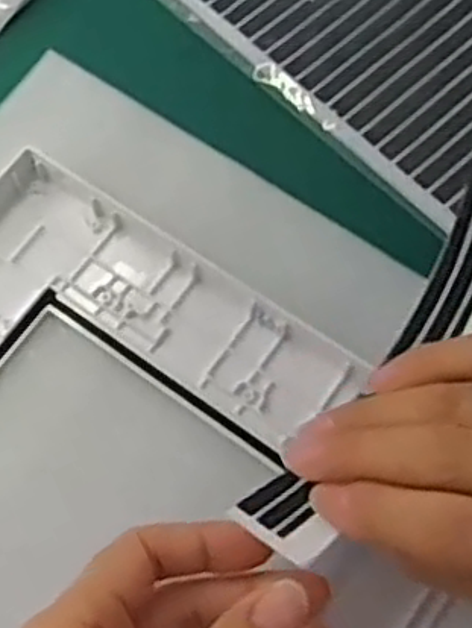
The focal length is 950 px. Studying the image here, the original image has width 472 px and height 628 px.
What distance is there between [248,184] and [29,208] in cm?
9.5

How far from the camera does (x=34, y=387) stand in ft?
1.229

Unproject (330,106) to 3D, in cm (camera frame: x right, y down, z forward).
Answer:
(4.2, -9.5, 43.9)

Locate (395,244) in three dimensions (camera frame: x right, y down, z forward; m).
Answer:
(0.066, -0.029, 0.407)

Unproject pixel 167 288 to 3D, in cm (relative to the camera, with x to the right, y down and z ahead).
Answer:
(-2.8, -1.1, 38.7)

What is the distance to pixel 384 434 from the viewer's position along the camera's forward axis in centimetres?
29.6

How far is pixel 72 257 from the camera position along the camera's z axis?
15.46 inches

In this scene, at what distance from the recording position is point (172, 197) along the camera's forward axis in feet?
1.297

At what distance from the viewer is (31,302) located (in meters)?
0.384

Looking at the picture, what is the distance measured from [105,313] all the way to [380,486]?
0.143 meters

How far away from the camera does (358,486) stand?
0.293 meters

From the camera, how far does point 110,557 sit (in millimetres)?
294

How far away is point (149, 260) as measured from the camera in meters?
0.391

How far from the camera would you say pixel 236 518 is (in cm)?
32.1

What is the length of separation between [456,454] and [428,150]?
17.9 cm

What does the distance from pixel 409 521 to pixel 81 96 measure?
0.240 m
